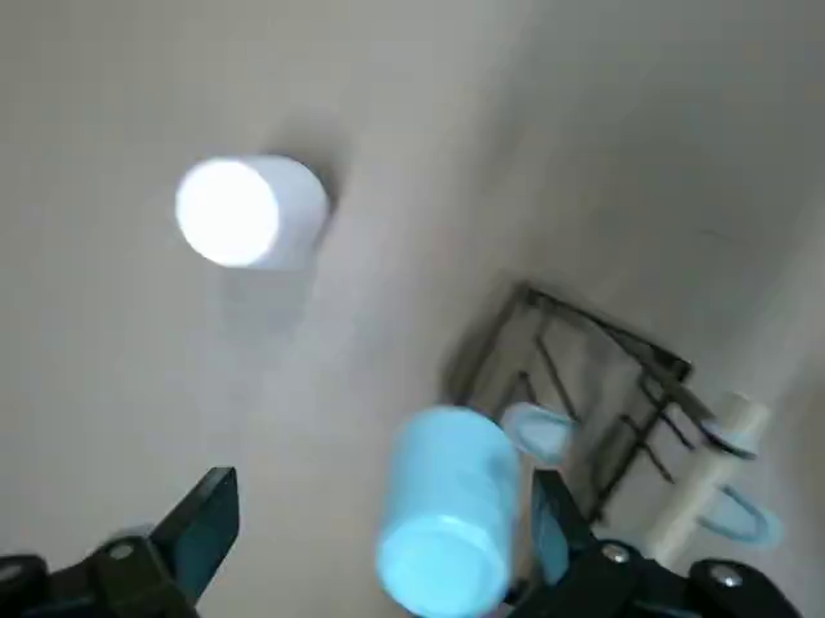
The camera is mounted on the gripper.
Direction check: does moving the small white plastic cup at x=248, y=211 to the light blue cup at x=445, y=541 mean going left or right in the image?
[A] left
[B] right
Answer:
B
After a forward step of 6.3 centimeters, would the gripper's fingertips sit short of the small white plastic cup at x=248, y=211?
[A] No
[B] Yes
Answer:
B
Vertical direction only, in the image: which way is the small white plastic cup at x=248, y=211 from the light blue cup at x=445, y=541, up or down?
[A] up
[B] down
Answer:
A
